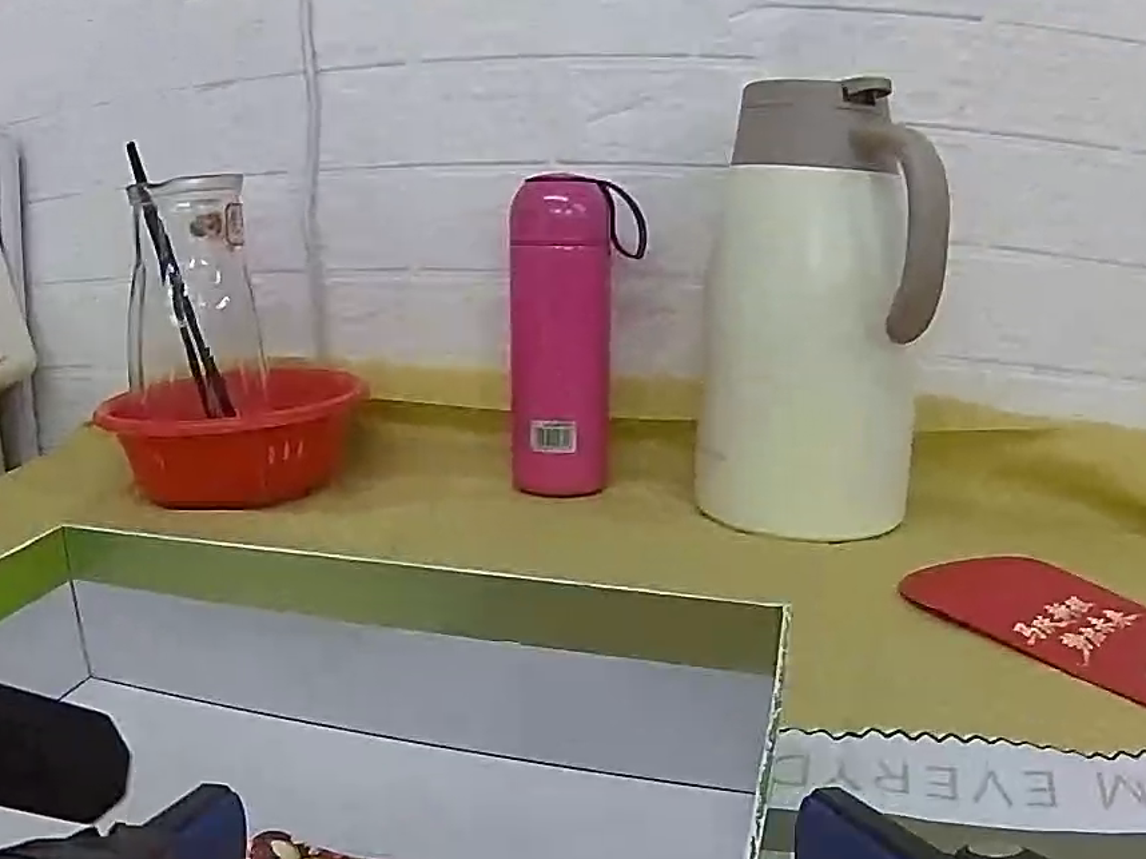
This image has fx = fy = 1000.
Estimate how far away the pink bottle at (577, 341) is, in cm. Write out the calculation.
Physical span ≈ 19.5 cm
Opposite edges: (577, 177), (577, 494)
Span in pixels = 494 − 177 = 317 px
Distance from the camera = focal length × physical span / span in pixels = 1000 × 19.5 / 317 = 61.5 cm
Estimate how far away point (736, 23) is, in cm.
56.3
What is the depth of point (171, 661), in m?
0.36
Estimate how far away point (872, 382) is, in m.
0.51
